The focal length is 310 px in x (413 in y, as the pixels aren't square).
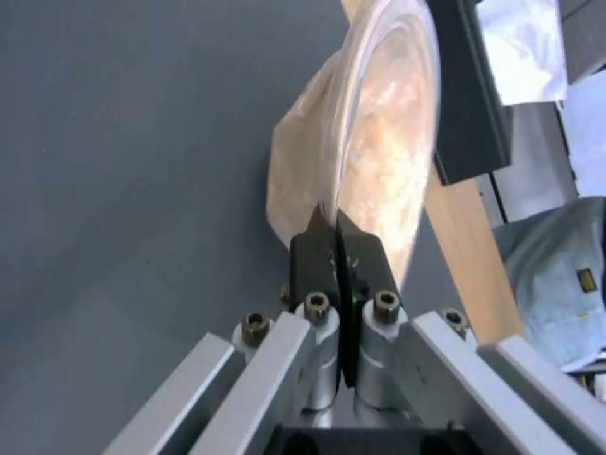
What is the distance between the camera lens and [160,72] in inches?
7.32

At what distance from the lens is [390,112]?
0.701ft

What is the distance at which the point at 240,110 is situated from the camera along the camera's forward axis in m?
0.224

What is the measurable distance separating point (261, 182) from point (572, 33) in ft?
5.566

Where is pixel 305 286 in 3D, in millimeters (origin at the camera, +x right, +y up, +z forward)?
(1, -14, 103)

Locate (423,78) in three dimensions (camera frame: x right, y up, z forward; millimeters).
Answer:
(81, 76, 204)

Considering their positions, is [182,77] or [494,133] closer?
[182,77]

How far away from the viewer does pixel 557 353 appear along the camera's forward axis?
948 mm

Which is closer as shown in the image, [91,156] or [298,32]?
[91,156]

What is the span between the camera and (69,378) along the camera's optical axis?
14.0cm

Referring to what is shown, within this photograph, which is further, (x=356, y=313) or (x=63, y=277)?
(x=63, y=277)

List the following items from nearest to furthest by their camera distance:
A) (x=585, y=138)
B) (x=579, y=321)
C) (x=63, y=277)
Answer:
(x=63, y=277)
(x=579, y=321)
(x=585, y=138)

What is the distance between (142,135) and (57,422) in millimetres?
114

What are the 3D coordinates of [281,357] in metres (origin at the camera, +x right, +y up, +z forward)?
(-0.005, -0.023, 0.075)

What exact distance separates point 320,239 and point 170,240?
0.101 m

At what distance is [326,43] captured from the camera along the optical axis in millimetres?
306

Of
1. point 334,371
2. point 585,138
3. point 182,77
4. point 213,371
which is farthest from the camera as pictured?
point 585,138

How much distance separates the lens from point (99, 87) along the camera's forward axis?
162 millimetres

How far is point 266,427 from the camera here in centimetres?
6.5

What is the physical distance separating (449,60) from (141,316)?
40.7cm

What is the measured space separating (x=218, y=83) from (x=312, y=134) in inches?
3.53

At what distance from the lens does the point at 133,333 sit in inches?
6.31

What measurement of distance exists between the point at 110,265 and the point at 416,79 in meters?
0.202
